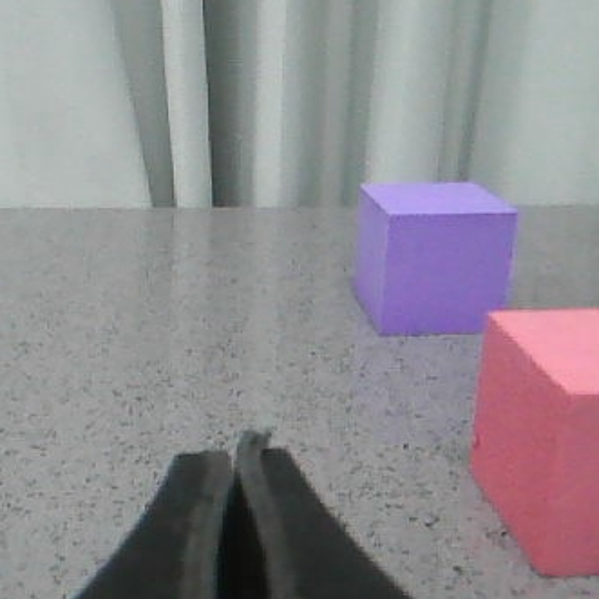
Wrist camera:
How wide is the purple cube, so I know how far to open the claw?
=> about 0.08 meters
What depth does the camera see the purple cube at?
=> about 0.41 meters
